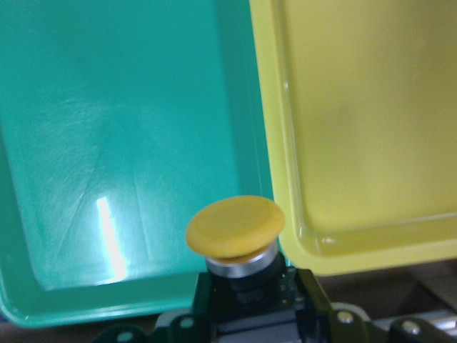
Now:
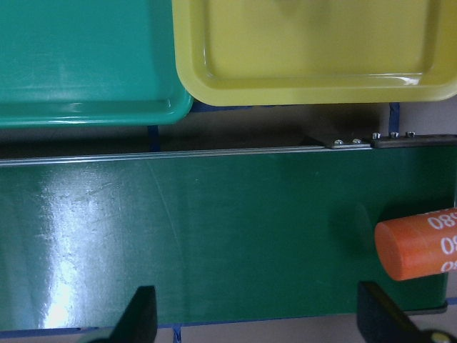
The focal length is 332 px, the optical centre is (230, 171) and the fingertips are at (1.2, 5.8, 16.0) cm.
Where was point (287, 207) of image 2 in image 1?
out of view
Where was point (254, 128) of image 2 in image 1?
[360, 279]
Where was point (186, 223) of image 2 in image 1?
out of view
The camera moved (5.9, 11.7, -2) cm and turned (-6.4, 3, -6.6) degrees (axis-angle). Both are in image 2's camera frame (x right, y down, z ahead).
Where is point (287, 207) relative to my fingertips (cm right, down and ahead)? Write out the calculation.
Same point in image 1: out of view, so can't triangulate
Depth by eye: about 27.2 cm
Right of the camera = (x - centre x) * depth / focal length = (287 - 230) * 27.2 / 332 = 4.7 cm
Down from the camera = (y - centre y) * depth / focal length = (207 - 171) * 27.2 / 332 = 2.9 cm
From the fingertips = (right, down, depth) - fingertips = (4.7, 2.9, 27.2) - (1.2, 5.8, 16.0) = (3.5, -2.9, 11.2) cm
Is that point where the fingertips would close? no
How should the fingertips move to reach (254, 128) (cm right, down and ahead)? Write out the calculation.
Same point in image 1: (360, 279)
Lens distortion: small
With the camera's turn undone = (360, 279) rotated by (6.4, -3, 6.6) degrees = (326, 250)
Parallax in y = 250 - 128 = 122 px
Pixels from centre = 250 - 171 = 79 px
Depth = (focal length * move down - pixels from centre * move ahead) / parallax = (332 * 11.7 - 79 * (-2)) / 122 = (3884.4 - (-158)) / 122 = 4042.4 / 122 = 33.1 cm
Right of the camera = (x - centre x) * depth / focal length = (254 - 230) * 33.1 / 332 = 2.4 cm
Down from the camera = (y - centre y) * depth / focal length = (128 - 171) * 33.1 / 332 = -4.3 cm
From the fingertips = (right, down, depth) - fingertips = (2.4, -4.3, 33.1) - (1.2, 5.8, 16.0) = (1.2, -10.1, 17.1) cm
Is that point where the fingertips would close? no
